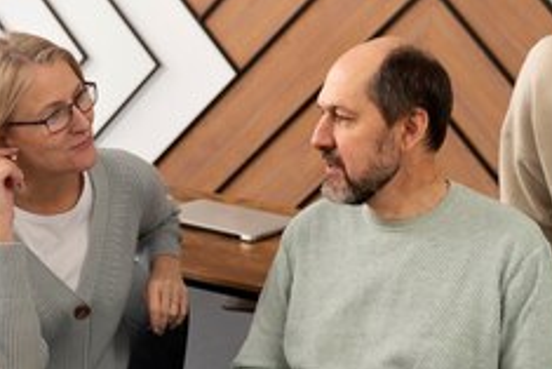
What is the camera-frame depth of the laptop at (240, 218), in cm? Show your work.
Edge pixels: (178, 205), (284, 230)
True size across the line of sight ≈ 27.9 cm
Size in pixels = √((284 - 178)² + (230 - 205)²) = 109 px
Focal length ≈ 1220 px
Distance = focal length · true size / size in pixels = 1220 · 27.9 / 109 = 312.3 cm
